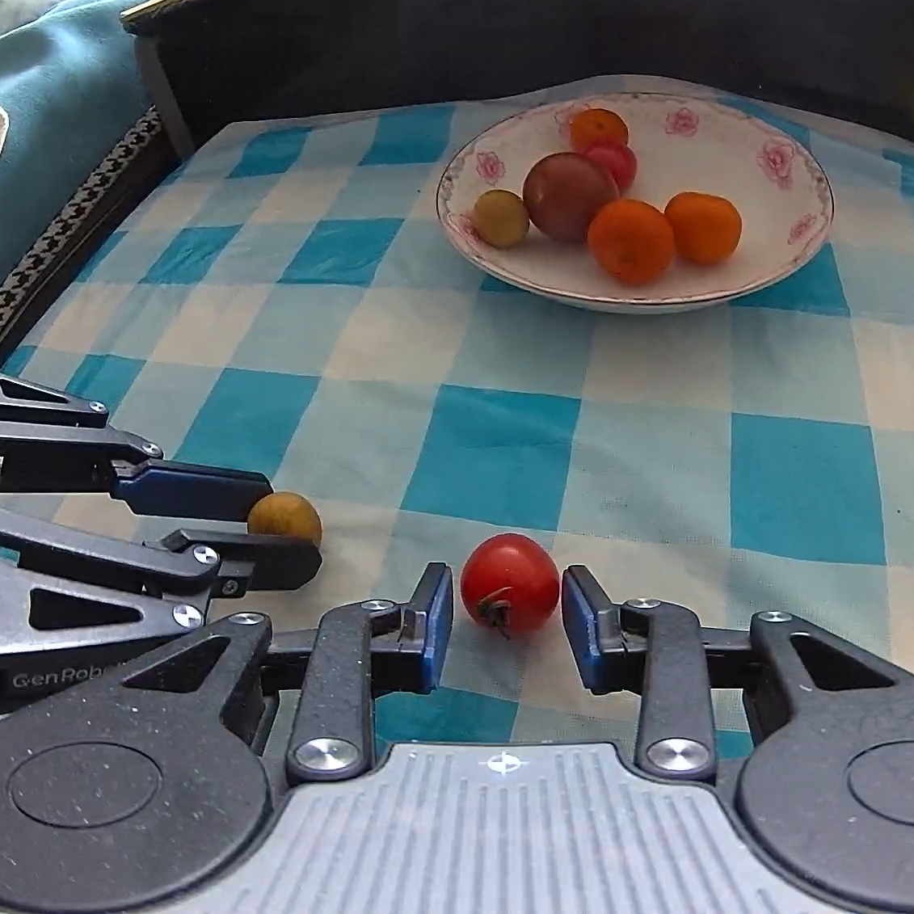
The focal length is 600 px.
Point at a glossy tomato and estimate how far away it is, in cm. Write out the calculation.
Pixel: (509, 581)
Opposite edges: (491, 627), (530, 539)
Span in pixels = √((530 - 491)² + (627 - 539)²) = 96 px
True span ≈ 2.4 cm
Distance = focal length · true span / span in pixels = 600 · 2.4 / 96 = 15.0 cm
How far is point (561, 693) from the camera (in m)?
0.16
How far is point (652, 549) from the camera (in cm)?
18.6
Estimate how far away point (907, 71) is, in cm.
25.6
